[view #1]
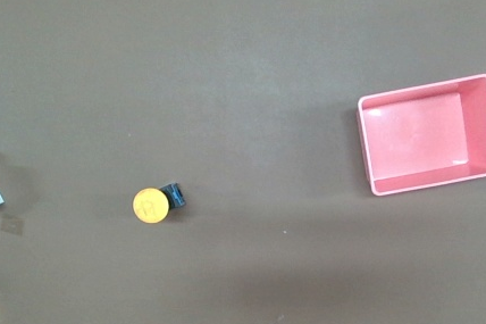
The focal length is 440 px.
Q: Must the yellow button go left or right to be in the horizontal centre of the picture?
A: Right
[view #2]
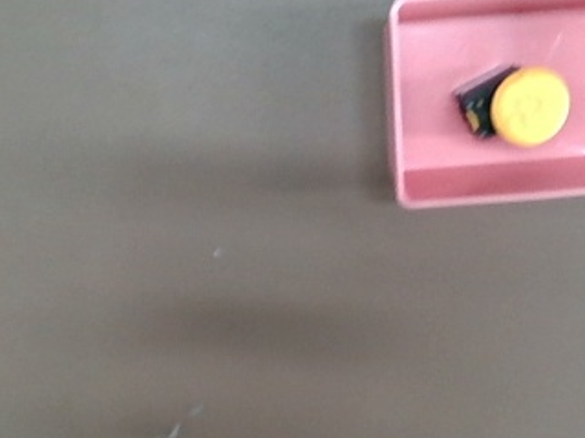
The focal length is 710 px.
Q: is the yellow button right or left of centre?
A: Right
